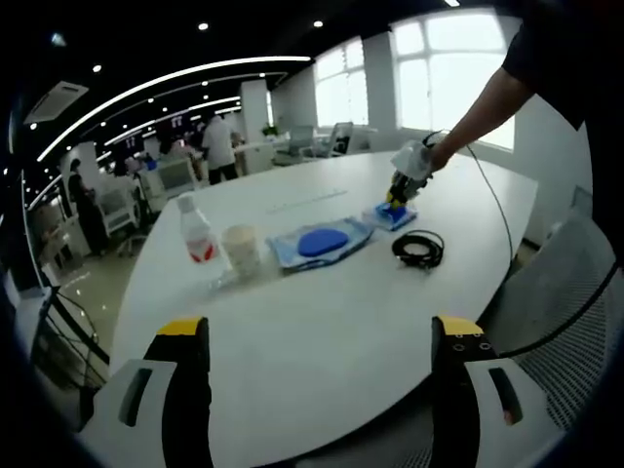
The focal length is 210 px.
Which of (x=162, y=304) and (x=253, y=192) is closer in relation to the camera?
(x=162, y=304)

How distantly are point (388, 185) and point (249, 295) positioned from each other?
651mm

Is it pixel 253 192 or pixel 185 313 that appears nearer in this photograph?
pixel 185 313

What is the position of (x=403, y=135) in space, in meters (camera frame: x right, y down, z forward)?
(1.171, -1.382, 2.482)

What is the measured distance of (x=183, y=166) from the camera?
5.792 ft

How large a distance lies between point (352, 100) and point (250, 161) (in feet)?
6.847

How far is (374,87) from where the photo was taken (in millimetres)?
2495

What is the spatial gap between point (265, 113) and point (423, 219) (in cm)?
576.4

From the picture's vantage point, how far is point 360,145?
7.922 ft

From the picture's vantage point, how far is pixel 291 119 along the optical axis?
16.920 feet

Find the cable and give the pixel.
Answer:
(419,249)

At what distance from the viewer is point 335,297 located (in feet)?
1.013

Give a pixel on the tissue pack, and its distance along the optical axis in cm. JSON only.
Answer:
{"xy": [398, 216], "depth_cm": 49.1}

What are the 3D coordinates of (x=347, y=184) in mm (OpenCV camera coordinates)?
(111, -193, 790)

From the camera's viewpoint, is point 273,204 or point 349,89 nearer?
point 273,204

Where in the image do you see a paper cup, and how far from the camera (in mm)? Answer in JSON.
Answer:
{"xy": [241, 251], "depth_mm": 326}

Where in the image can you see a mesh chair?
[565, 283]

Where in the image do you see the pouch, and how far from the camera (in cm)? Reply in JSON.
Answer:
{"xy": [317, 242], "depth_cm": 42.5}

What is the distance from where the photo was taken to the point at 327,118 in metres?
3.882

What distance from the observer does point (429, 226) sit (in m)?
0.469

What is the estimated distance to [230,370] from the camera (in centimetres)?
20.2

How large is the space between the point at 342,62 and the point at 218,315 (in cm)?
425.6

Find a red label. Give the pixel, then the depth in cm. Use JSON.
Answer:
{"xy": [205, 253], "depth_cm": 30.2}
